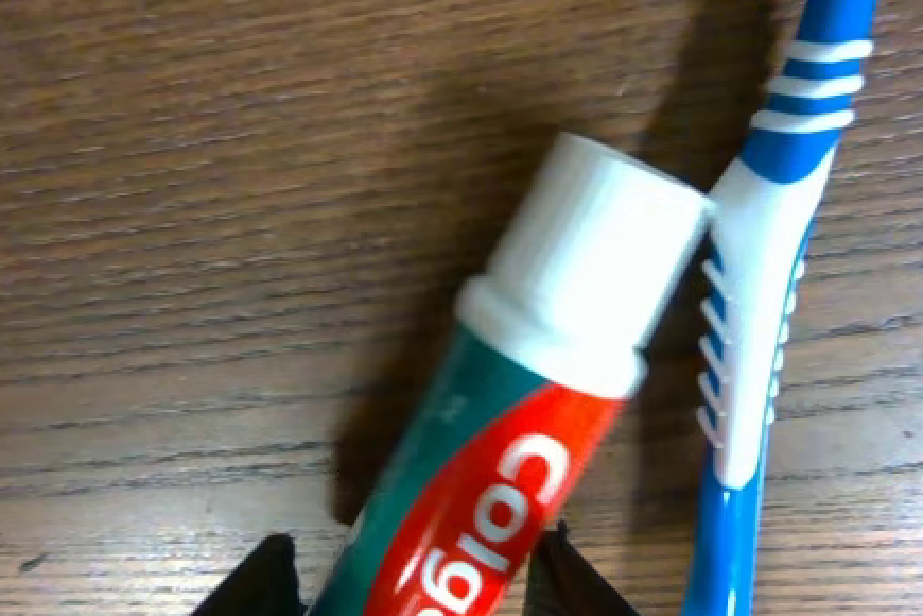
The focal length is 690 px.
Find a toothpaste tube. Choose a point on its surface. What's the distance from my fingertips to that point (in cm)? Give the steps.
Where the fingertips would meet: pixel (413, 570), depth ≈ 9.5 cm
Toothpaste tube: pixel (556, 313), depth ≈ 7.2 cm
Ahead = object depth − fingertip depth = 7.2 − 9.5 = -2.3 cm
Right of the fingertips ≈ 1.5 cm
Down from the fingertips ≈ -3.5 cm
Straight-line distance = √(ahead² + right² + down²) = √((-2.3)² + 1.5² + (-3.5)²) = 4.4 cm
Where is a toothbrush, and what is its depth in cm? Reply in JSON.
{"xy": [769, 187], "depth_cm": 7.4}
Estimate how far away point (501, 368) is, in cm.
7.3
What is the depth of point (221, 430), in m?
0.10
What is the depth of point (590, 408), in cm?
7.5
